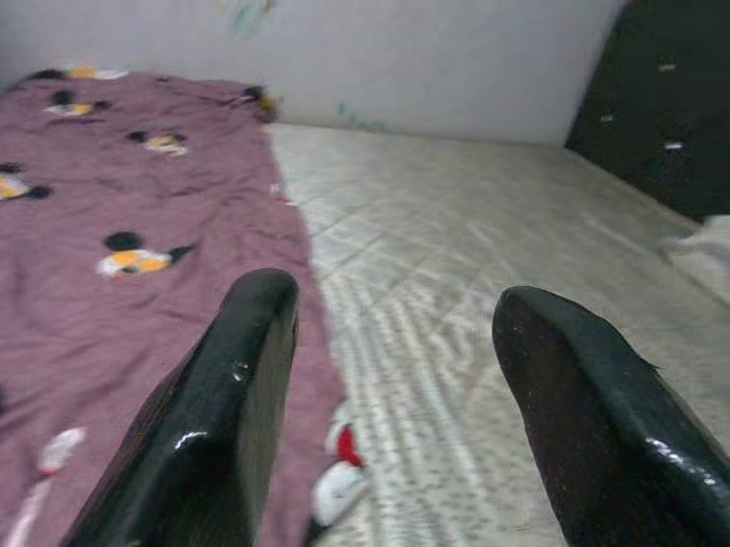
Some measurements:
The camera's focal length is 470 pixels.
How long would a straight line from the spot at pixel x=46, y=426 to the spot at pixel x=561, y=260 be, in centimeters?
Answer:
88.6 centimeters
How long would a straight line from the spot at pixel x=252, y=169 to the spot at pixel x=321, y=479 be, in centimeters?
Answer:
74.0 centimeters
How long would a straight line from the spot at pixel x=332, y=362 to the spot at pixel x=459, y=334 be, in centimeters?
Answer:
22.3 centimeters
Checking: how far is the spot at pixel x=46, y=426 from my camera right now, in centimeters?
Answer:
43.6 centimeters
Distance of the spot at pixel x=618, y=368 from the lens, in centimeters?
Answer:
6.6 centimeters
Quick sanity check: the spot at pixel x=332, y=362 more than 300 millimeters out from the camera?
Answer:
yes
